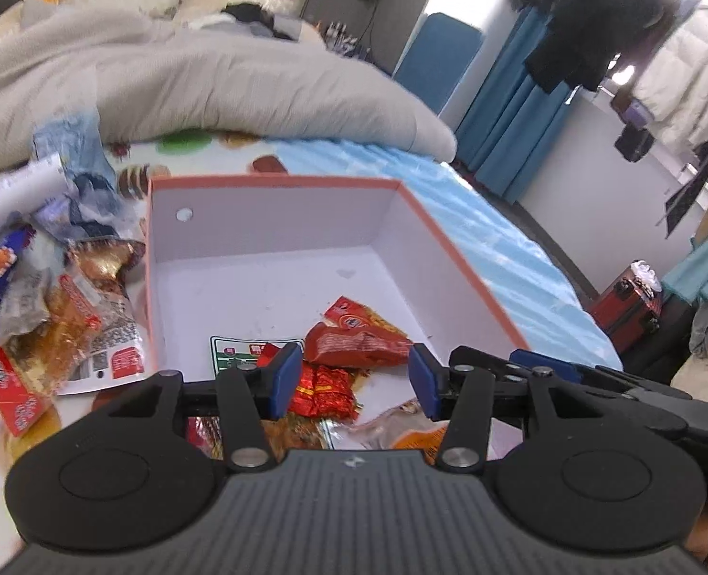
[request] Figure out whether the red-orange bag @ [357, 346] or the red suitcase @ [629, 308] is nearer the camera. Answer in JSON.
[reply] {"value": "red-orange bag"}
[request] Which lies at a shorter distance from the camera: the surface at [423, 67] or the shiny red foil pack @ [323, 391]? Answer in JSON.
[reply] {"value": "shiny red foil pack @ [323, 391]"}
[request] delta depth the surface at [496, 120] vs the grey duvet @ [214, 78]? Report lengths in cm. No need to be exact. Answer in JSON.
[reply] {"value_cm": 147}
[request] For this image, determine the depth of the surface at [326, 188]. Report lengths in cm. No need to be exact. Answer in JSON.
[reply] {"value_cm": 41}
